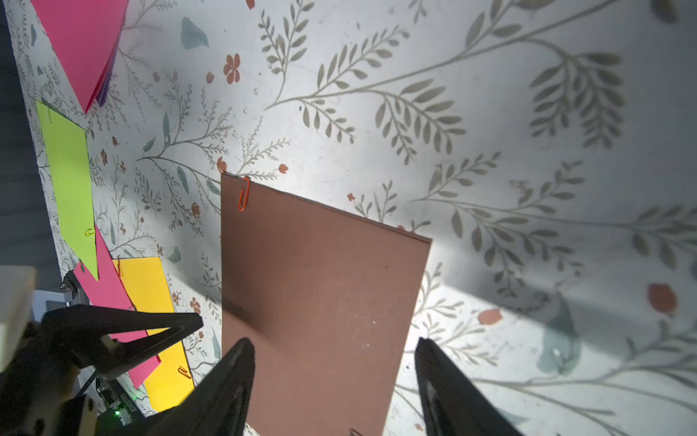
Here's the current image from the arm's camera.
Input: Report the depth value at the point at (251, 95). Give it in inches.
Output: 5.9 in
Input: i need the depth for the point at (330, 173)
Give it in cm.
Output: 13.2 cm
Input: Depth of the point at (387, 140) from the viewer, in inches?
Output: 4.5 in
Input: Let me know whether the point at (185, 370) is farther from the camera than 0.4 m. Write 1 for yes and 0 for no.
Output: 0
